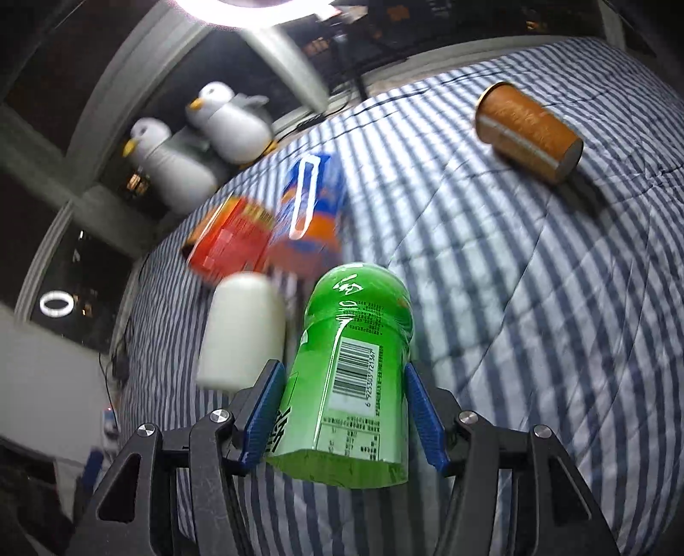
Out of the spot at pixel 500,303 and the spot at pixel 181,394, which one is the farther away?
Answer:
the spot at pixel 181,394
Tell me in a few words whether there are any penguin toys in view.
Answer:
Yes, two penguin toys.
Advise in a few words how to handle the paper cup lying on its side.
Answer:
Grip it gently to avoid crushing.
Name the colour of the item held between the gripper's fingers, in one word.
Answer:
Green
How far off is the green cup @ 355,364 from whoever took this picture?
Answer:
9.6 cm
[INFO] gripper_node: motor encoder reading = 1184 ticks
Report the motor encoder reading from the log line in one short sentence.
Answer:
The motor encoder reading is 1184 ticks.
